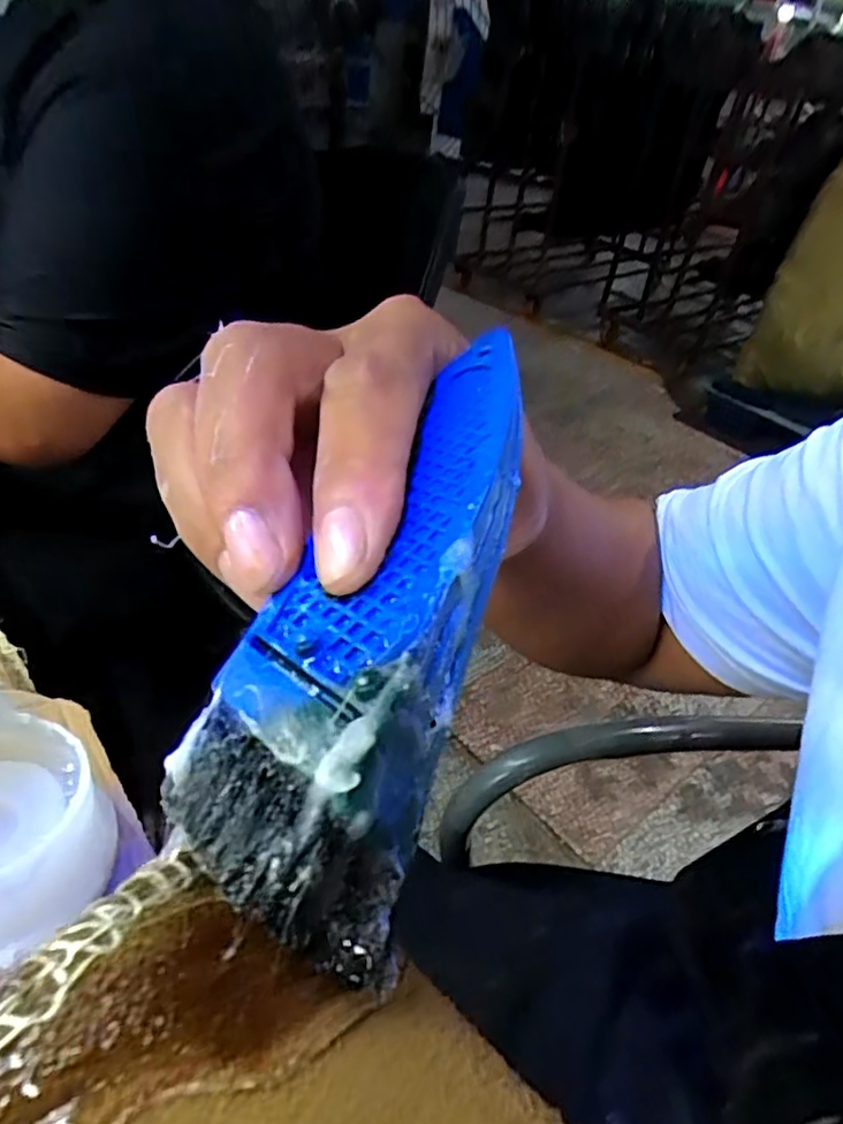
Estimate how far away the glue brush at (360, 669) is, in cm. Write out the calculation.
Edge pixels: (502, 328), (335, 977)
Physical size across the line of sight ≈ 11.9 cm
Size in the image = √((502 - 335)² + (977 - 328)²) = 670 px
Focal length ≈ 700 px
Distance = focal length × physical size / size in the image = 700 × 11.9 / 670 = 12.4 cm
